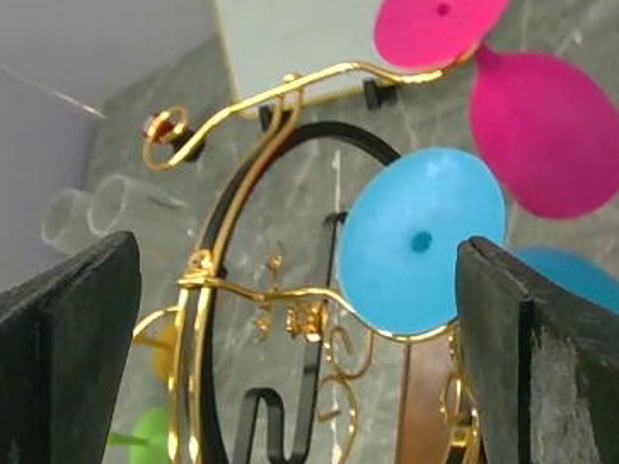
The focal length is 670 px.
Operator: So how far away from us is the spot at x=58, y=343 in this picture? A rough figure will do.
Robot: approximately 11 centimetres
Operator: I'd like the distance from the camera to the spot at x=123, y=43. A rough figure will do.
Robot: approximately 97 centimetres
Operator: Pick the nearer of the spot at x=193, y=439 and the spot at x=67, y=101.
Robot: the spot at x=193, y=439
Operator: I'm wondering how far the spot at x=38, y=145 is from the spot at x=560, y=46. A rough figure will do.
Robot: approximately 80 centimetres
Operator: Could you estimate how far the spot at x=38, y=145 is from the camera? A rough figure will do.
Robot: approximately 104 centimetres
